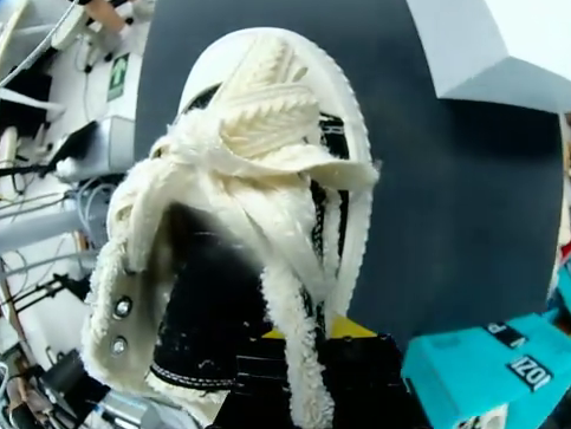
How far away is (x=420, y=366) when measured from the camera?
0.243 m

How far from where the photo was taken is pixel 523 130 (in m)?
0.229

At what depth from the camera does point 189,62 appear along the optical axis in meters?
0.272

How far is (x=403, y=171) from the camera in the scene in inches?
10.34

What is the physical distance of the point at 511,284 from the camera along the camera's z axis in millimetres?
259

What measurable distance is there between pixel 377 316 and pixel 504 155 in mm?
287

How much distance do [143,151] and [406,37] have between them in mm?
375

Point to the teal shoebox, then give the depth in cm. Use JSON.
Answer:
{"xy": [481, 385], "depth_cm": 15.8}

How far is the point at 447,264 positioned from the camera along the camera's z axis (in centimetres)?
26.9

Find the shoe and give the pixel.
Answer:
[263,97]

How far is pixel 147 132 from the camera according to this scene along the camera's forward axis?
28.9 cm

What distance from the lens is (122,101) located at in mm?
860

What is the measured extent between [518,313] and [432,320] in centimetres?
19.4

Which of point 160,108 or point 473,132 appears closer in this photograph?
point 473,132

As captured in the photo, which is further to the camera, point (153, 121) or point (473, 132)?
point (153, 121)

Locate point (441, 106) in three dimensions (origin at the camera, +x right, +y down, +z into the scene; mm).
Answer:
(188, -138, 246)

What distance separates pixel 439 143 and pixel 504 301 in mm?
275

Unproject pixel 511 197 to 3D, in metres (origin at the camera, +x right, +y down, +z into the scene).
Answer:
(0.315, -0.028, 0.246)
